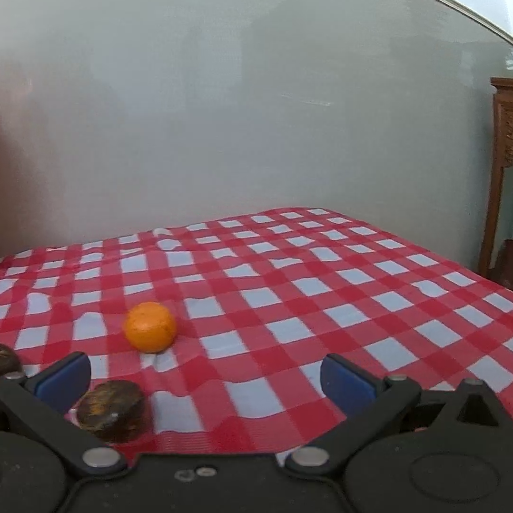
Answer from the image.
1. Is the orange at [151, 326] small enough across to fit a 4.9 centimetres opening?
Yes
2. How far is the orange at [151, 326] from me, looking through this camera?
Roughly 25.1 centimetres
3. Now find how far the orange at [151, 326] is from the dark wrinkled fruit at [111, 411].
Roughly 8.5 centimetres
